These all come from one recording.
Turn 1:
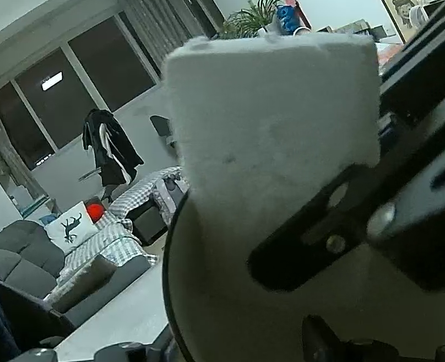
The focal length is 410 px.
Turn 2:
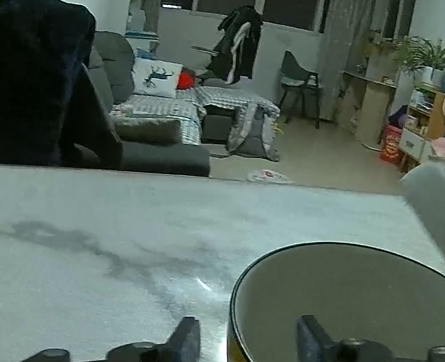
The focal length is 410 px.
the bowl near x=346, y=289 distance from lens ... 0.18 m
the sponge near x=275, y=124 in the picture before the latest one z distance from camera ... 0.11 m
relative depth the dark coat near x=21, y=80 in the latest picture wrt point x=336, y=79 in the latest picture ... -3.85 m
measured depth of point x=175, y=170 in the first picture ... 3.17 m
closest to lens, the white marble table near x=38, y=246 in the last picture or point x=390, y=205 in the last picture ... The white marble table near x=38, y=246 in the last picture
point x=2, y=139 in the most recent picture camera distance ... 0.86 m
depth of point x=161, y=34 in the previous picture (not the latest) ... 4.77 m
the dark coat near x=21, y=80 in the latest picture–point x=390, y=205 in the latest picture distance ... 0.80 m
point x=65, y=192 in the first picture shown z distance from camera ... 4.43 m
